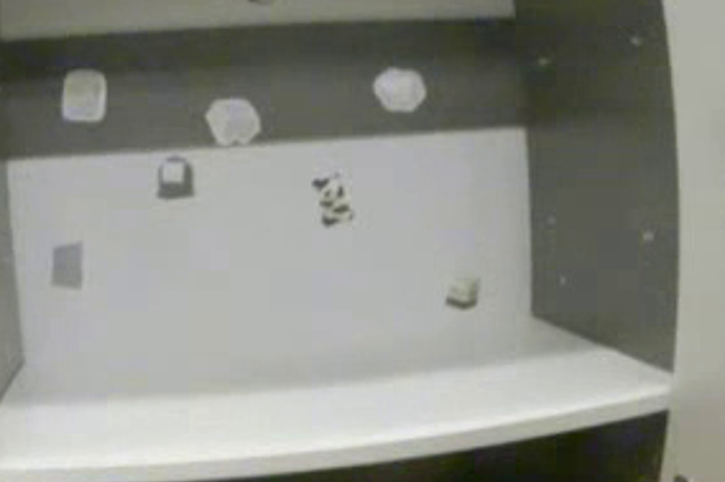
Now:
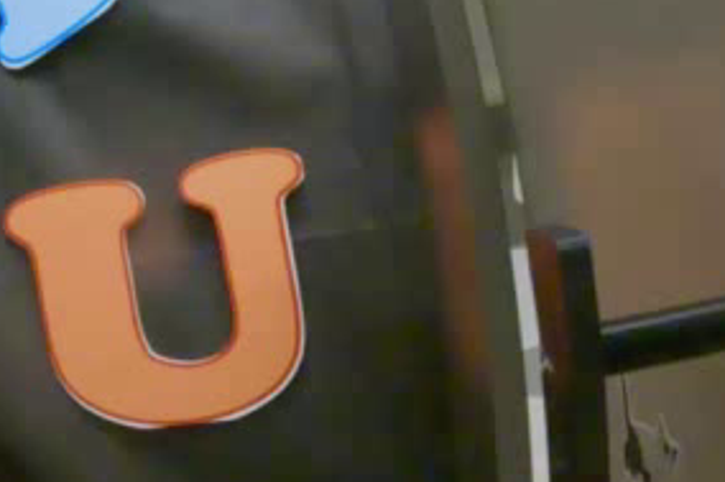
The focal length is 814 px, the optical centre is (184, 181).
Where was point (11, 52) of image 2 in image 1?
out of view
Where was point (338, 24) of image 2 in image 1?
out of view
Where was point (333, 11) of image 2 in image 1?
out of view
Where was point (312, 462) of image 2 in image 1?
out of view
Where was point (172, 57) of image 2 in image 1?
out of view
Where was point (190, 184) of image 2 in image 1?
out of view
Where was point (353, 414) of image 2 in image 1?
out of view
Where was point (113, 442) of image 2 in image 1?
out of view
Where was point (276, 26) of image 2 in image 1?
out of view
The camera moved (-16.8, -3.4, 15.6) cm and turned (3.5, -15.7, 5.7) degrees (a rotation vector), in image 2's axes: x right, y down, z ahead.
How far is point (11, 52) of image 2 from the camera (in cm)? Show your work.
In image 1: out of view, so can't triangulate
Depth by eye ≈ 89.6 cm
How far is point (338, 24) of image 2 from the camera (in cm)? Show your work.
In image 1: out of view, so can't triangulate
Depth by eye ≈ 84.3 cm
